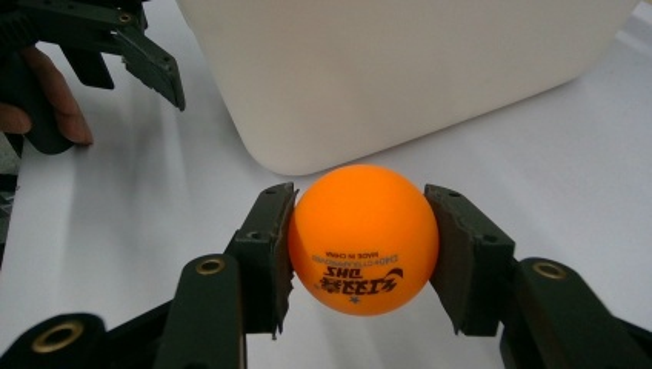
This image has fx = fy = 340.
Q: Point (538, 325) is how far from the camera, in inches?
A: The range from the camera to point (538, 325) is 2.2 inches.
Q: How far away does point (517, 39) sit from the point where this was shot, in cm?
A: From where the picture was taken, point (517, 39) is about 16.7 centimetres away.
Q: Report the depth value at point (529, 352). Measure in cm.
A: The camera is separated from point (529, 352) by 6.1 centimetres.
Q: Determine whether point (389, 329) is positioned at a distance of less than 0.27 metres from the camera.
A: yes
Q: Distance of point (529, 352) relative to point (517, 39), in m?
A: Straight-line distance, point (517, 39) to point (529, 352): 0.160 metres.
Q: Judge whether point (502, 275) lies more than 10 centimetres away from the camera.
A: no
